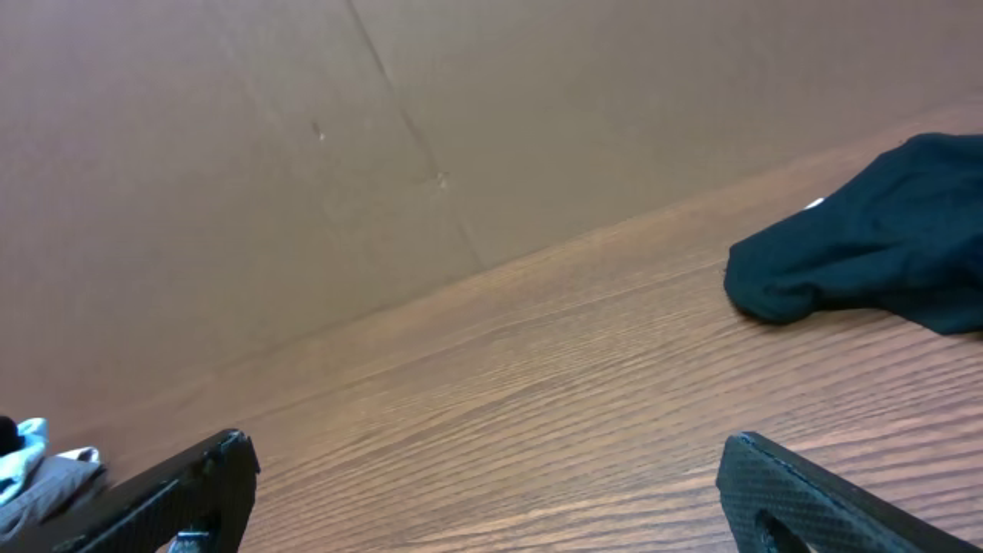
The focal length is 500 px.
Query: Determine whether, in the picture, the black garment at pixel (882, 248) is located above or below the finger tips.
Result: Above
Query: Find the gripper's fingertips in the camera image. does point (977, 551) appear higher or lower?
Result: Lower
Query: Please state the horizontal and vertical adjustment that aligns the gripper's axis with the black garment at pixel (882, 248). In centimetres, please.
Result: Right 27 cm, then down 5 cm
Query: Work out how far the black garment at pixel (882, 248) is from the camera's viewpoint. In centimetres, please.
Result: About 34 cm
